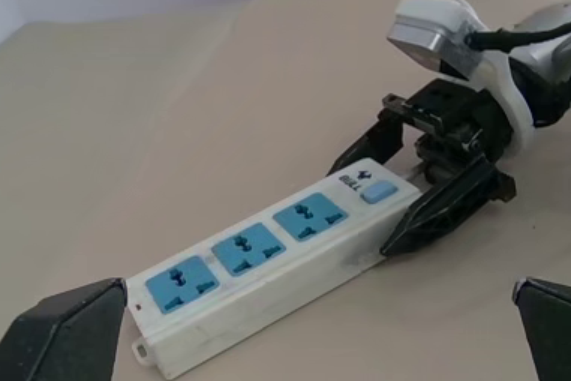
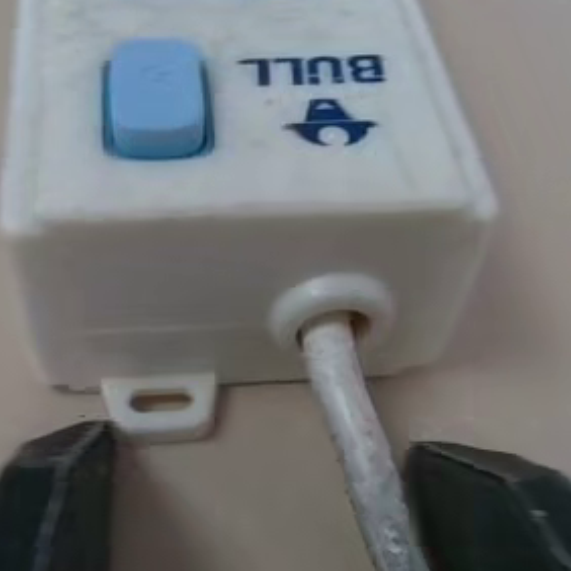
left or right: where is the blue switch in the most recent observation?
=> left
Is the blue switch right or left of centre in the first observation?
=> right
